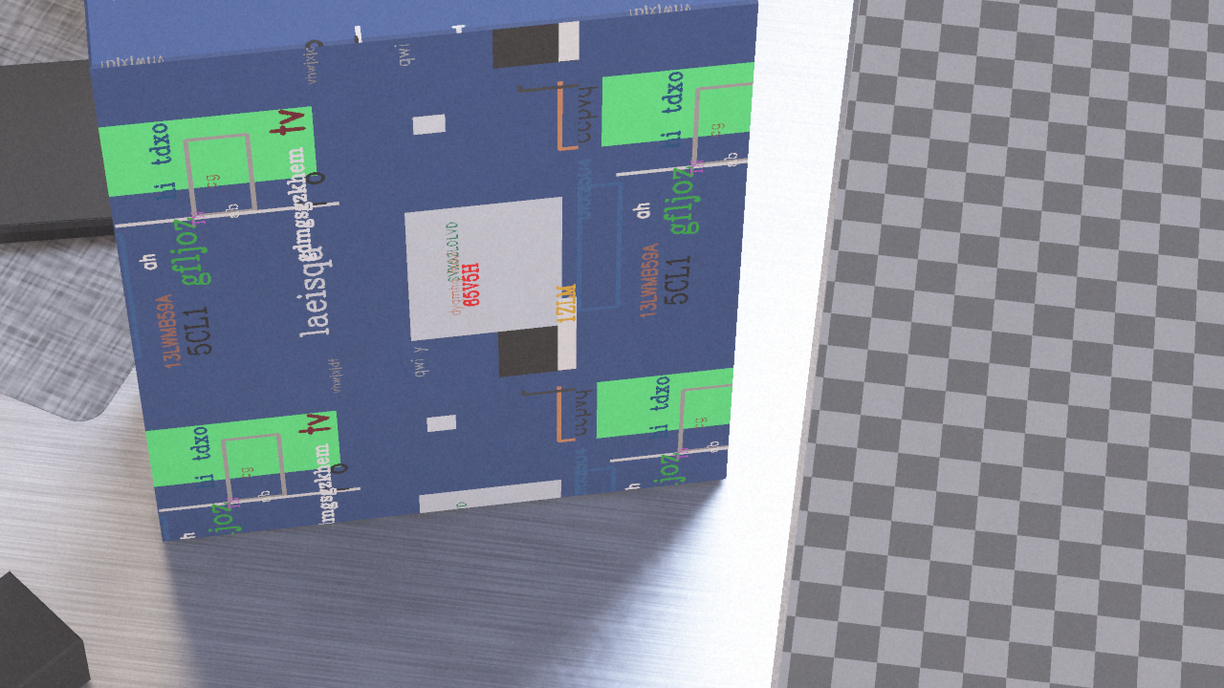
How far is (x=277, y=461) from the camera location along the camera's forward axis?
1042mm

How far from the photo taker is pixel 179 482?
104.4 centimetres

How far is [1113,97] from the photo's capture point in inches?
79.53

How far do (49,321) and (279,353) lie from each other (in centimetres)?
14.0

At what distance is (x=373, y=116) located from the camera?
92.7cm

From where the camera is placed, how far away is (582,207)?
970 mm

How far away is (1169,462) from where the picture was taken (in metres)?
1.871

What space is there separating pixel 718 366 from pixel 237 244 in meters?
0.154

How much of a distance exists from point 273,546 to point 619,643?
107 mm

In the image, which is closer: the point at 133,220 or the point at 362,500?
the point at 133,220

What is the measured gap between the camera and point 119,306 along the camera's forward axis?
1.119 m

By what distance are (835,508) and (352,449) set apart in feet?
2.729

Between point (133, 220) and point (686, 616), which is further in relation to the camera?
point (686, 616)

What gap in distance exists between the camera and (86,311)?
3.667 feet

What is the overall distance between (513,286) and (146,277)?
0.101 m

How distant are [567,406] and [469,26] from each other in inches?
6.60

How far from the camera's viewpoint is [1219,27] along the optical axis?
2.053 meters

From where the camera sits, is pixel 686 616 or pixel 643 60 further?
pixel 686 616

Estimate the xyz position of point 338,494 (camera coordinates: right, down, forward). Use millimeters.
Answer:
(-80, 44, 1060)

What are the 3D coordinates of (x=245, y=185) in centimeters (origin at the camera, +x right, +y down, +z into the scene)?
(-9.5, -4.1, 94.2)

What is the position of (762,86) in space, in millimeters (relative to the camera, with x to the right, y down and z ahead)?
(49, -84, 1177)
